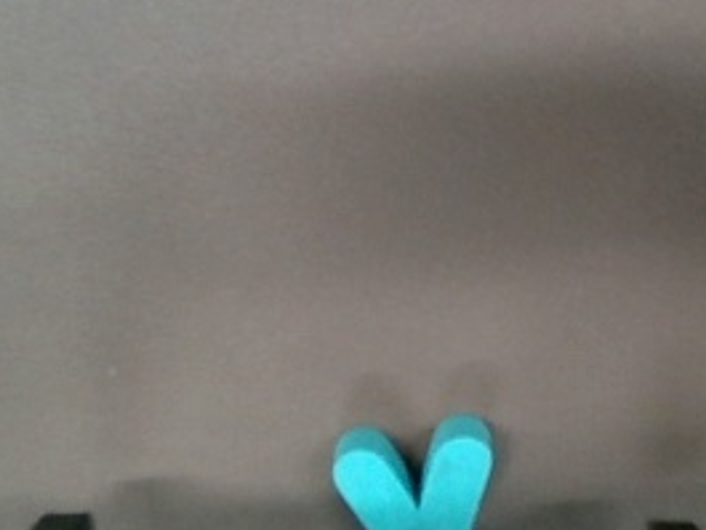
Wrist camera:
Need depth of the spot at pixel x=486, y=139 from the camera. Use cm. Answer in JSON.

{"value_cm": 14.6}

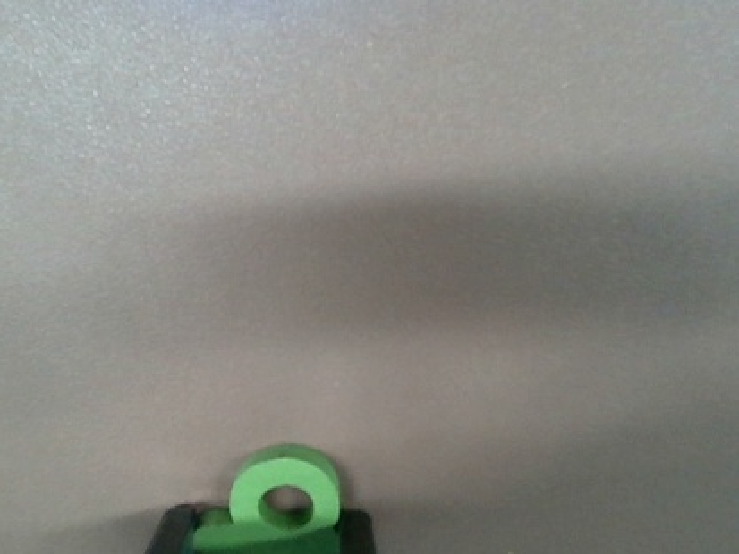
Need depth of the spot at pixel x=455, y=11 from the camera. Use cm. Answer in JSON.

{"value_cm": 13.9}

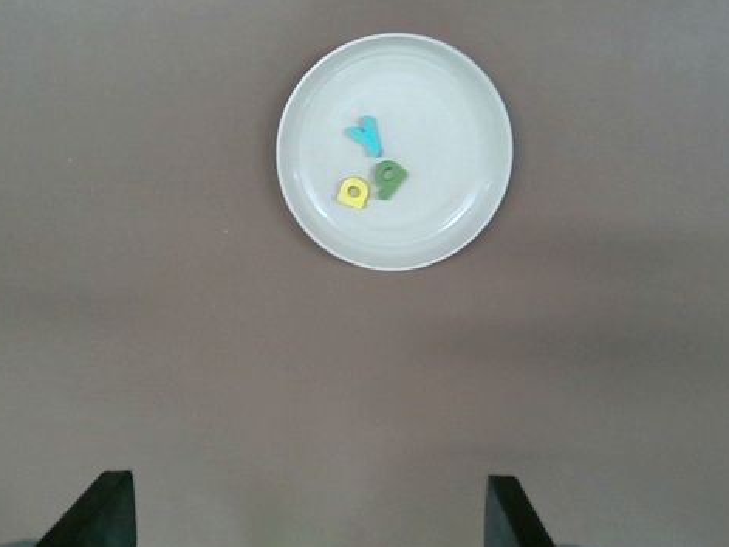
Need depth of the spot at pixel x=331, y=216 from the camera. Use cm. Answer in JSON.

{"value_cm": 53.8}

